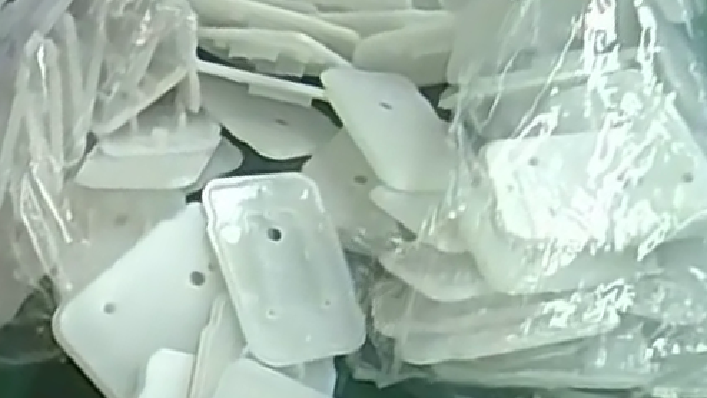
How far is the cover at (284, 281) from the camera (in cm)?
32.3
